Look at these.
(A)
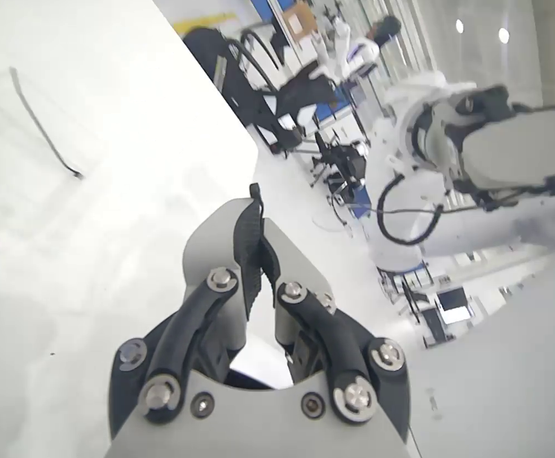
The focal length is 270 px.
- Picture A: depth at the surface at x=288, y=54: 2.20 meters
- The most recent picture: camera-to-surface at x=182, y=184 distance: 0.37 meters
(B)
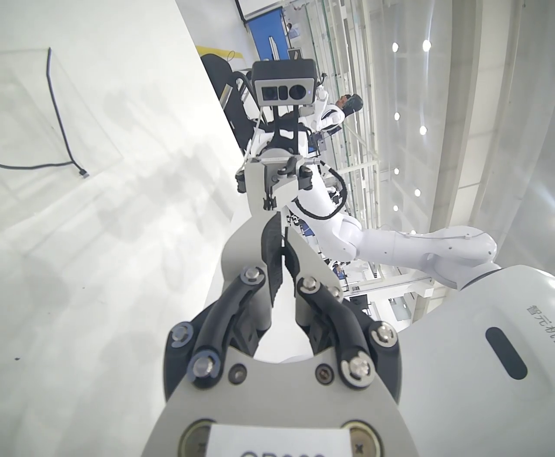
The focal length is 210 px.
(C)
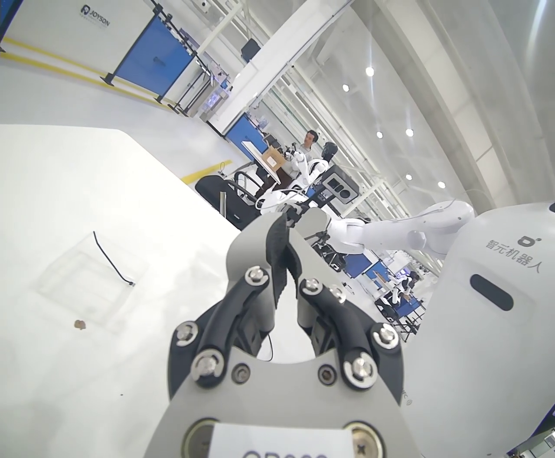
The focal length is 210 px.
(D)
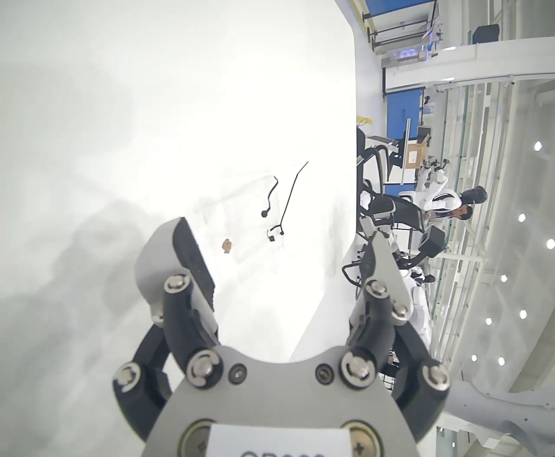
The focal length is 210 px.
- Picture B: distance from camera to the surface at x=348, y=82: 4.93 meters
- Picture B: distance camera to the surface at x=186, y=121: 0.37 meters
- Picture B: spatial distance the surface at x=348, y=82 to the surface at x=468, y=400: 6.19 meters
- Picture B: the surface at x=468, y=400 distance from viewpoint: 0.25 meters
